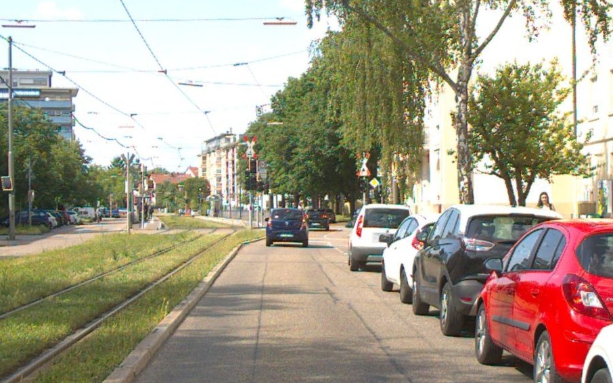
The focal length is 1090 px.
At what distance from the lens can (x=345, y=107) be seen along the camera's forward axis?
132 ft

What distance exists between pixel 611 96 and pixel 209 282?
28526mm

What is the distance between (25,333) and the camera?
12.6 meters

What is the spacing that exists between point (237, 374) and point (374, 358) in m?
2.01

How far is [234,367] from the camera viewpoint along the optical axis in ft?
34.4

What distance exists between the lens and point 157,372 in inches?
396

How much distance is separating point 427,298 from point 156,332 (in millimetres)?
4479

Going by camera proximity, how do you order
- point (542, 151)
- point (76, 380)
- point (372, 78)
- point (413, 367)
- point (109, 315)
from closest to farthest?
point (76, 380), point (413, 367), point (109, 315), point (372, 78), point (542, 151)

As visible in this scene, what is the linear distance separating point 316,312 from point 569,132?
27646 mm

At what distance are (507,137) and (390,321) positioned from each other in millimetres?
28801

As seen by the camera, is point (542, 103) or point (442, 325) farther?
point (542, 103)

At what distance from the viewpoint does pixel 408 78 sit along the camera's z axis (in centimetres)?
3973

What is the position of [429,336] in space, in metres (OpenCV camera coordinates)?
(1.49, 1.69, 13.29)

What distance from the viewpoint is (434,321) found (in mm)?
15045

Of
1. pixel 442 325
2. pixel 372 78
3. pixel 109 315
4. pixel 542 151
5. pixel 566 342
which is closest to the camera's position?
pixel 566 342

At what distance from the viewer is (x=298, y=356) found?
1122cm

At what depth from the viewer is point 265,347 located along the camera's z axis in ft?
38.9

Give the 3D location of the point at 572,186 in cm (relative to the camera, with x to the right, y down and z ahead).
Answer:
(1212, -24, 4989)

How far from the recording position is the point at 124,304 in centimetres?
1754

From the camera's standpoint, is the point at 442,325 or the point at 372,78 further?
the point at 372,78

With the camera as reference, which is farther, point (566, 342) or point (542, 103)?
point (542, 103)

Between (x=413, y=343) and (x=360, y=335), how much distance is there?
84 cm

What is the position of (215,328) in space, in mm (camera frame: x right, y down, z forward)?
(-1141, 1642, 13634)
